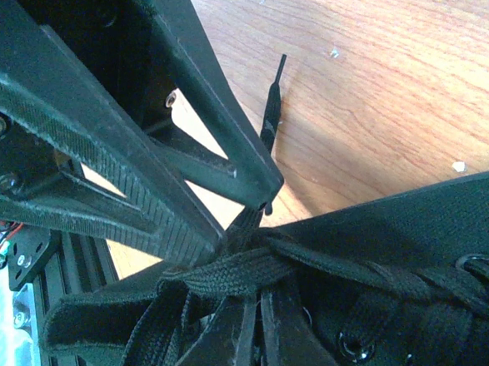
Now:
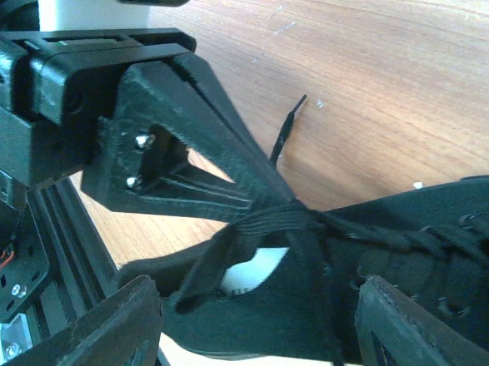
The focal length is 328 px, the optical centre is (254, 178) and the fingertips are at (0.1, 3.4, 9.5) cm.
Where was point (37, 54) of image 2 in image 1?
out of view
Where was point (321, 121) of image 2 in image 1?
[335, 76]
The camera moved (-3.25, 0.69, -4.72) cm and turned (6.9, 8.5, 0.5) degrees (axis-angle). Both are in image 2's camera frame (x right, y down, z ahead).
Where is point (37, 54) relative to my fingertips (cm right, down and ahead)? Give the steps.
Same point in image 1: out of view, so can't triangulate
Depth ≈ 9.6 cm
Right of the camera = (x − centre x) × depth / focal length = (37 − 254) × 9.6 / 328 = -6.4 cm
Down from the camera = (y − centre y) × depth / focal length = (54 − 178) × 9.6 / 328 = -3.6 cm
From the fingertips = (right, down, depth) − fingertips = (-6.4, -3.6, 9.6) − (0.1, 3.4, 9.5) = (-6.5, -7.0, 0.1) cm
If I closed now, would that point be between the fingertips? no
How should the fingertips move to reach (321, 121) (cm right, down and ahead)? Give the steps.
Same point in image 1: (335, 76)
Lens distortion: small
Without the rotation = (335, 76) rotated by (-6.9, -8.5, -0.5) degrees = (283, 119)
Shift in x = 283 − 321 = -38 px
Pixels from centre = 283 − 254 = 29 px
Depth = (focal length × move right − pixels from centre × move ahead) / shift = (328 × (-3.25) − 29 × (-4.72)) / (-38) = (-1066 − (-136.88)) / (-38) = -929.12 / (-38) = 24.5 cm
Right of the camera = (x − centre x) × depth / focal length = (321 − 254) × 24.5 / 328 = 5.0 cm
Down from the camera = (y − centre y) × depth / focal length = (121 − 178) × 24.5 / 328 = -4.3 cm
From the fingertips = (right, down, depth) − fingertips = (5.0, -4.3, 24.5) − (0.1, 3.4, 9.5) = (4.9, -7.7, 15.0) cm
If I closed now, would that point be between the fingertips? no
